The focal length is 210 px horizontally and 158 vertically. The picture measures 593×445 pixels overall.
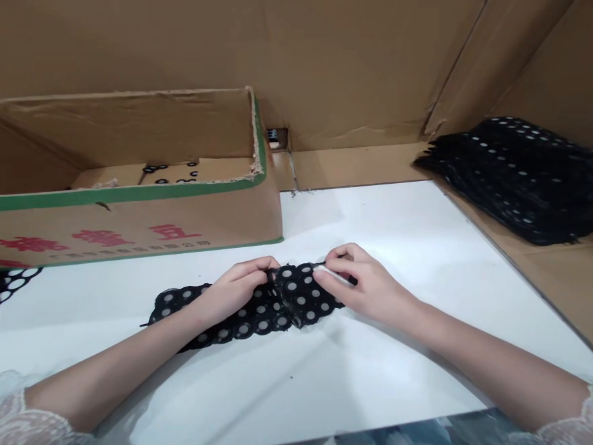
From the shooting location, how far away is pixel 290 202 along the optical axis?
0.40 metres

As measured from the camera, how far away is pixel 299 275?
0.25 meters

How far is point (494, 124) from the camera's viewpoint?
32.8 cm

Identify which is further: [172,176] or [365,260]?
[172,176]

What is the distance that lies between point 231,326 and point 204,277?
9.6 cm

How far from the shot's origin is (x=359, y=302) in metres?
0.19

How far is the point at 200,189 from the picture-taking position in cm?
19.7

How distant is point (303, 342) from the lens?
0.736ft

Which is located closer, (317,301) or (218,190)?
(218,190)

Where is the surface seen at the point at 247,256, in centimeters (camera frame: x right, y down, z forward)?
(-7.1, 6.7, 31.7)

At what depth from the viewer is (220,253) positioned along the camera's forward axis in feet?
1.07

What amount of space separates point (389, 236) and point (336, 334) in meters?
0.20

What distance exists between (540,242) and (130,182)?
28.19 inches

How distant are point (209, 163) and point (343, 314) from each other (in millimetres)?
447

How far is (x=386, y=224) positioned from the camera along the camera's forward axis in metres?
0.34

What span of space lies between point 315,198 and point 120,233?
28.5 centimetres

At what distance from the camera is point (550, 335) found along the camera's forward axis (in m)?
0.20

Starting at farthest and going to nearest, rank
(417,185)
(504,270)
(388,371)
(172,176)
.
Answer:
(172,176), (417,185), (504,270), (388,371)

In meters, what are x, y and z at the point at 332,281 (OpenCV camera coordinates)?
(0.037, 0.081, 0.208)

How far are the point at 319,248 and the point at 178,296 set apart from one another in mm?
205

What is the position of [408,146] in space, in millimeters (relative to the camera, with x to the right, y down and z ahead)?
(269, -239, 494)

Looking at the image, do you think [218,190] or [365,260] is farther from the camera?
[365,260]

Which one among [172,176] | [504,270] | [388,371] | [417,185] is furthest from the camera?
[172,176]
